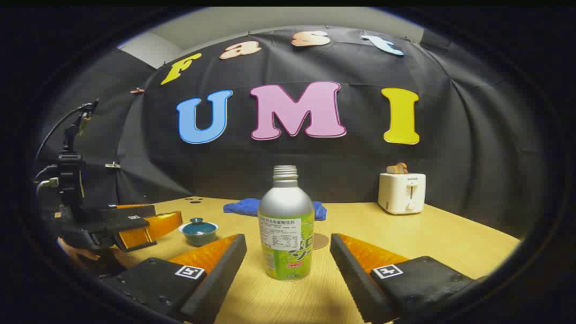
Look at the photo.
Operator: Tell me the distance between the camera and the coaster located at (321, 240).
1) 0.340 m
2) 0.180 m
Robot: 1
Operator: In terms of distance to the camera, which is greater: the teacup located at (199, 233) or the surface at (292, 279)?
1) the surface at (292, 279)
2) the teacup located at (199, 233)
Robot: 2
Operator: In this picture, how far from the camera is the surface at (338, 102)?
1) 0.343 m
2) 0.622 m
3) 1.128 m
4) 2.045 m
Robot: 2
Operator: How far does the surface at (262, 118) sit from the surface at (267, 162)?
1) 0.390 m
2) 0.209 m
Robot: 2
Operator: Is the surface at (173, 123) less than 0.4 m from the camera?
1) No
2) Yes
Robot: 1
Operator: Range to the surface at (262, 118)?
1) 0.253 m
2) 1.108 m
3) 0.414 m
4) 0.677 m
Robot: 4
